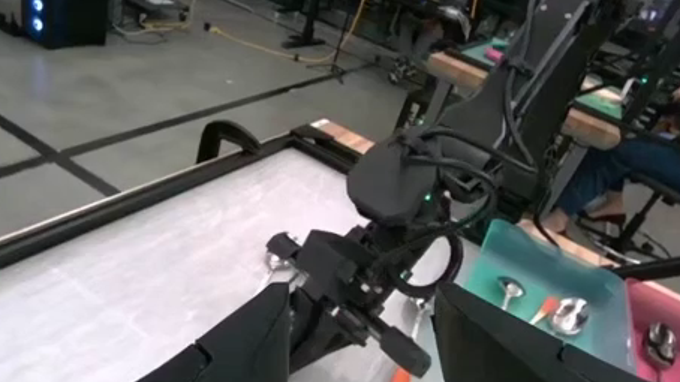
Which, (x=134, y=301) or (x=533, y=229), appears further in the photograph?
(x=533, y=229)

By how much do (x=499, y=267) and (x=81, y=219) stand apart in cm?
53.6

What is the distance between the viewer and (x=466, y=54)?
6.972 feet

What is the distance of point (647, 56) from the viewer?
8.745 ft

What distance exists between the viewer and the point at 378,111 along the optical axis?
378.2 centimetres

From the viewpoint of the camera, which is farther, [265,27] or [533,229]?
[265,27]

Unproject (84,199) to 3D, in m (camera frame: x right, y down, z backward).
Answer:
(-1.016, 0.036, -1.877)

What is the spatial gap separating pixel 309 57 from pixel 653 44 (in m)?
2.677

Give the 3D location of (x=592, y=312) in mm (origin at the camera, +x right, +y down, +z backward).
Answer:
(327, 158, -634)

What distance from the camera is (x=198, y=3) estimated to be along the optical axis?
4926mm

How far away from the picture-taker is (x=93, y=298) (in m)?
0.431

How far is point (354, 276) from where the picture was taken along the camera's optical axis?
0.378 meters

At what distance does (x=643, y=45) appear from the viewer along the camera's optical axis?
2794 mm

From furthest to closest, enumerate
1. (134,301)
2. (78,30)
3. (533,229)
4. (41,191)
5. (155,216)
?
(78,30) → (41,191) → (533,229) → (155,216) → (134,301)

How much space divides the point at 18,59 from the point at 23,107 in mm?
641

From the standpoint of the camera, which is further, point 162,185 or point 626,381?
point 162,185

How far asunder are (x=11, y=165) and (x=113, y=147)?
1.455ft

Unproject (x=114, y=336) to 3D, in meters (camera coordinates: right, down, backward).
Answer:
(-0.196, 0.126, -0.405)

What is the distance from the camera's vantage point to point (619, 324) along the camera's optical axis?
571mm

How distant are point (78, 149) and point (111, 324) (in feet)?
6.705

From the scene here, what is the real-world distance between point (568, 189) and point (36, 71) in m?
2.861

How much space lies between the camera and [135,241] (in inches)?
20.28

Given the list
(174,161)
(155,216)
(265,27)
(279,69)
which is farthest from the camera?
(265,27)
